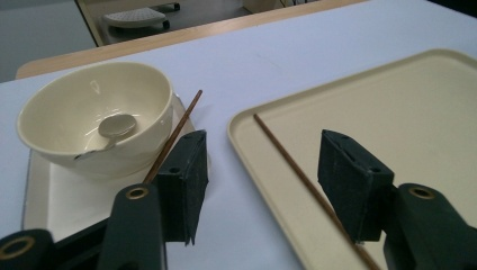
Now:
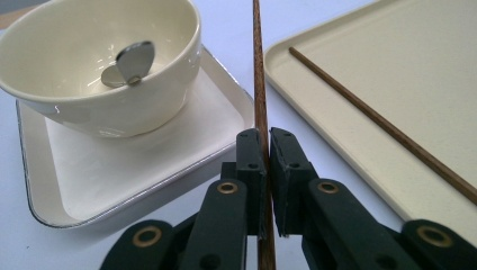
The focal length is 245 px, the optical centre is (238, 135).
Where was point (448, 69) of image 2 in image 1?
[380, 145]
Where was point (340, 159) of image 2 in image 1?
[272, 214]
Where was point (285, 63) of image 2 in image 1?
[248, 127]
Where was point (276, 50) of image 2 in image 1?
[243, 115]
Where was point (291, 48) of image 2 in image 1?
[256, 115]
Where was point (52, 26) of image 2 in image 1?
[67, 91]
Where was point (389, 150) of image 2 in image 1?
[313, 211]
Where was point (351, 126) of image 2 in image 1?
[287, 187]
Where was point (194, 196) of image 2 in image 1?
hidden
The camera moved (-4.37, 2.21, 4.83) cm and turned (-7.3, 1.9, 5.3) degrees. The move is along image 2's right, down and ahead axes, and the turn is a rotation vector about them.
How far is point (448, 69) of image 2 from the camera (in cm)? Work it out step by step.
In image 1: (380, 145)
Lens distortion: small
Corrected for the turn = (380, 145) rotated by (7.3, -1.9, -5.3) degrees = (369, 101)
Disparity in x = 369 − 448 = -79 px
Pixels from centre = 369 − 238 = 131 px
Depth = (focal length × move right − pixels from centre × move ahead) ÷ disparity = (245 × (-4.37) − 131 × 4.83) ÷ (-79) = (-1070.65 − 632.73) ÷ (-79) = -1703.38 ÷ (-79) = 21.6 cm
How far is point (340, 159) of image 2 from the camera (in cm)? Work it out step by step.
In image 1: (272, 214)
Lens distortion: small
Corrected for the turn = (272, 214) rotated by (7.3, -1.9, -5.3) degrees = (268, 178)
Disparity in x = 268 − 340 = -72 px
Pixels from centre = 268 − 238 = 30 px
Depth = (focal length × move right − pixels from centre × move ahead) ÷ disparity = (245 × (-4.37) − 30 × 4.83) ÷ (-72) = (-1070.65 − 144.9) ÷ (-72) = -1215.55 ÷ (-72) = 16.9 cm
